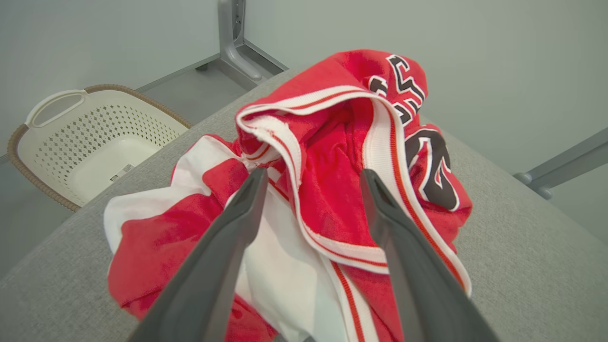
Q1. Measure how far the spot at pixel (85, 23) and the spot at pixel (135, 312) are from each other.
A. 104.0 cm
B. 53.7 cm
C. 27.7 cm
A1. B. 53.7 cm

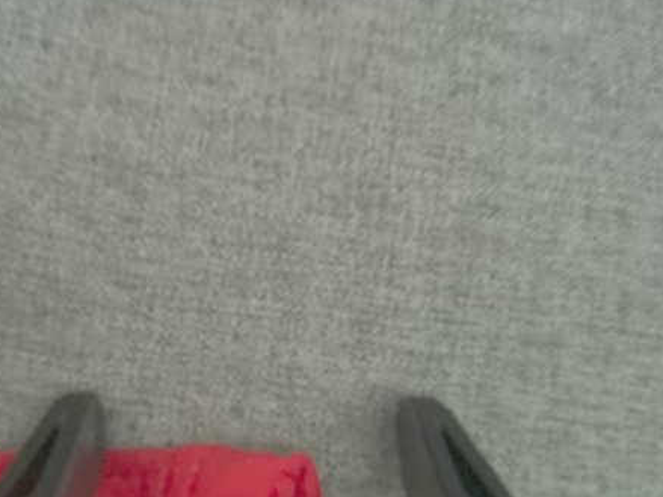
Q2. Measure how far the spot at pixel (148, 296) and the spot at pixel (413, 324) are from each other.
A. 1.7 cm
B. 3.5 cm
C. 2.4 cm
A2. B. 3.5 cm

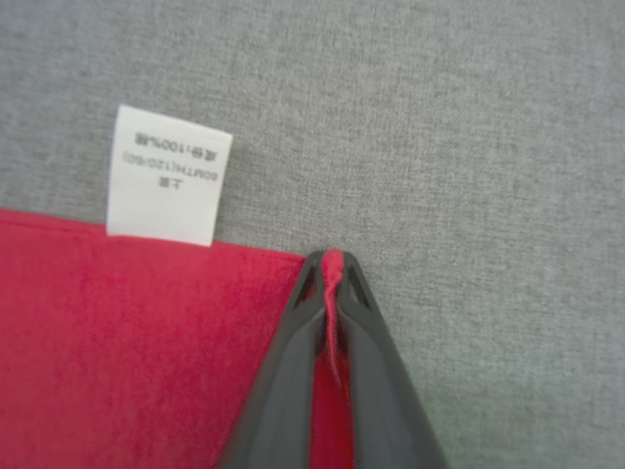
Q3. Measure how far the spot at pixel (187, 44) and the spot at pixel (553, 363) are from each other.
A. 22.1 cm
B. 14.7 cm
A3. B. 14.7 cm

